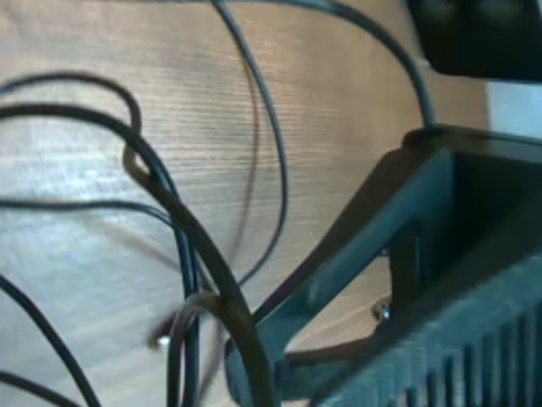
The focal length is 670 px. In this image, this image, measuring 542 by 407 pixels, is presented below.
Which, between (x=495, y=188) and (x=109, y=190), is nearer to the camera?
(x=495, y=188)

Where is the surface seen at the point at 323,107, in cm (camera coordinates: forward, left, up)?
(46.2, -3.6, 6.6)

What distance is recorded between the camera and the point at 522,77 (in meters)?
0.16

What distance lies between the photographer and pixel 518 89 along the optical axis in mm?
168

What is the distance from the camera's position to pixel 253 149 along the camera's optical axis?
39.0 cm

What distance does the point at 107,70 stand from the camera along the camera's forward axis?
0.947ft

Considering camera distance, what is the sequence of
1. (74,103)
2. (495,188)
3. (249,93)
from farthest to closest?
(249,93)
(74,103)
(495,188)

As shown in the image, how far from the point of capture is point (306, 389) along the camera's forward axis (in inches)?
6.04

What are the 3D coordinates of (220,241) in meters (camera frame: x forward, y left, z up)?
(0.365, 0.027, -0.021)

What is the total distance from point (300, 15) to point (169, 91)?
14.4 cm

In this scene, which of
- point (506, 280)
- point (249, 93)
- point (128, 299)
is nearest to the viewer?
point (506, 280)

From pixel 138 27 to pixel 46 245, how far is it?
10.8 centimetres

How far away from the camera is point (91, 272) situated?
286 millimetres

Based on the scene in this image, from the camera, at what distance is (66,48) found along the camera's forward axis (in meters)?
0.27

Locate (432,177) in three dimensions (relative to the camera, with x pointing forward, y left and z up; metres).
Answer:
(0.170, -0.041, 0.006)

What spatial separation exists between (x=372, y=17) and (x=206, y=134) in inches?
9.37

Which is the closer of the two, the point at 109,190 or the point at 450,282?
the point at 450,282

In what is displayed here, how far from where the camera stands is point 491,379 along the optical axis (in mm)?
135

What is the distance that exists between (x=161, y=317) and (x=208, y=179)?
0.251 ft

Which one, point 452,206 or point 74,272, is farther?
point 74,272

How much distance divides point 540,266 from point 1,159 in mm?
193

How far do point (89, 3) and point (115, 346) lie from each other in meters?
0.15

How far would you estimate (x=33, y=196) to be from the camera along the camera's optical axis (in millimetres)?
258
